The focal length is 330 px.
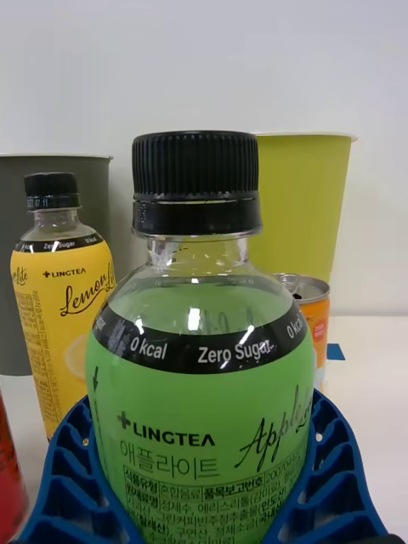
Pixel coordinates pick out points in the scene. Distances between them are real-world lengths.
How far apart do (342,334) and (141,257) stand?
0.972 feet

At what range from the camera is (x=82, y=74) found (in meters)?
0.412

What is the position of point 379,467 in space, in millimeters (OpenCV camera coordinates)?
(124, 137, 232)

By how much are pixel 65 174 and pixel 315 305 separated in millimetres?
167

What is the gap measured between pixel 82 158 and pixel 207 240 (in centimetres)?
28.7

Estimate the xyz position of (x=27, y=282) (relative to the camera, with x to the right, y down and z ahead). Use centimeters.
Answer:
(-10.4, 0.6, 19.7)

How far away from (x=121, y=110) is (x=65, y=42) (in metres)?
0.100

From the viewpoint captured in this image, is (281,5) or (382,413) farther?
(281,5)

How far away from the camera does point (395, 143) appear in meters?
0.402

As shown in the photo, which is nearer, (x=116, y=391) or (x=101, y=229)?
(x=116, y=391)

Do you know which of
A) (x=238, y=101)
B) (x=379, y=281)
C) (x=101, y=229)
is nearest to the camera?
(x=101, y=229)

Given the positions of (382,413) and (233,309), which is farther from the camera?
(382,413)

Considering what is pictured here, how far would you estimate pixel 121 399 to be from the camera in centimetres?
8.1

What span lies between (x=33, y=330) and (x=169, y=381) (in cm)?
16.3

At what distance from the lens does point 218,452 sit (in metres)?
0.078

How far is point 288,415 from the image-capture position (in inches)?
3.32

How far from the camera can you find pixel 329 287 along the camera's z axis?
19.7 cm

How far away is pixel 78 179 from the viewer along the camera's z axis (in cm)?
32.3

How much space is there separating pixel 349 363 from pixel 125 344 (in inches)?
13.40

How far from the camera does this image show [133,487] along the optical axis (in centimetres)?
8.7

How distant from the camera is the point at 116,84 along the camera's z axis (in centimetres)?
41.3

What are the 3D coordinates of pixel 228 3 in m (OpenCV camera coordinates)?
(0.029, -0.304, 0.373)

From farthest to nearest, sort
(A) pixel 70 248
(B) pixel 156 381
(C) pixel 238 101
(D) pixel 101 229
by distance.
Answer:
(C) pixel 238 101 > (D) pixel 101 229 > (A) pixel 70 248 > (B) pixel 156 381
